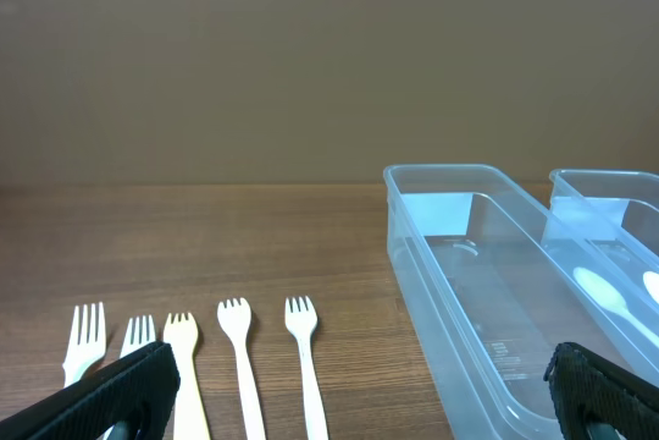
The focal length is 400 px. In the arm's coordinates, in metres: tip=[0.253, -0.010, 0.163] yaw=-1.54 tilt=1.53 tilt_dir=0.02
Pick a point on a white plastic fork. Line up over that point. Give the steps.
White plastic fork: pixel (88, 341)
Where the gripper would land: below the image
Error right in the image ≈ -0.222 m
Error up in the image ≈ 0.172 m
Image right, in the arm's axes = (cos(yaw), sin(yaw)) = (cos(-1.54), sin(-1.54)) = (0.031, -1.000)
Image up, in the arm's axes = (-sin(yaw), cos(yaw)) = (1.000, 0.031)
Move = error right × image right + error up × image up = -0.222 × (0.031, -1.000) + 0.172 × (1.000, 0.031) = (0.165, 0.227) m
Target = tip + move = (0.253, -0.010) + (0.165, 0.227) = (0.418, 0.217) m
Distance to move = √(0.165² + 0.227²) = 0.281 m
Lined up before moving (within 0.02 m)? 0.281 ≥ 0.02, so no
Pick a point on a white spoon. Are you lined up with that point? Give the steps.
White spoon: pixel (594, 285)
Where the gripper would land: below the image
Error right in the image ≈ 0.197 m
Error up in the image ≈ 0.194 m
Image right, in the arm's axes = (cos(yaw), sin(yaw)) = (cos(-1.54), sin(-1.54)) = (0.031, -1.000)
Image up, in the arm's axes = (-sin(yaw), cos(yaw)) = (1.000, 0.031)
Move = error right × image right + error up × image up = 0.197 × (0.031, -1.000) + 0.194 × (1.000, 0.031) = (0.200, -0.191) m
Target = tip + move = (0.253, -0.010) + (0.200, -0.191) = (0.453, -0.201) m
Distance to move = √(0.200² + (-0.191)²) = 0.277 m
Lined up (within 0.02 m)? 0.277 ≥ 0.02, so no
